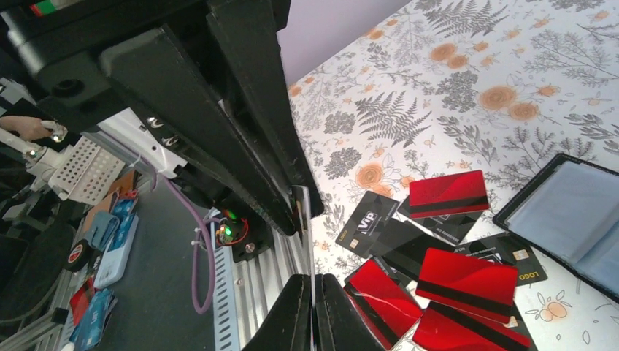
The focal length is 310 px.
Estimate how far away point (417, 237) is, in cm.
36.2
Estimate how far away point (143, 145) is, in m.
0.383
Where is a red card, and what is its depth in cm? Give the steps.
Location: (469, 283)
Endpoints: (461, 309), (474, 257)
Size in the image = √((474 - 461)² + (309 - 257)²) = 54 px
Physical size ≈ 5.3 cm
Depth = focal length × physical size / size in the image = 310 × 5.3 / 54 = 30.4 cm
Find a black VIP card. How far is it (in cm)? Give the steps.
Location: (364, 227)
Endpoints: (351, 250), (383, 196)
Size in the image = √((383 - 351)² + (250 - 196)²) = 63 px
Physical size ≈ 8.3 cm
Depth = focal length × physical size / size in the image = 310 × 8.3 / 63 = 40.8 cm
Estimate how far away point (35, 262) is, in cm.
171.3
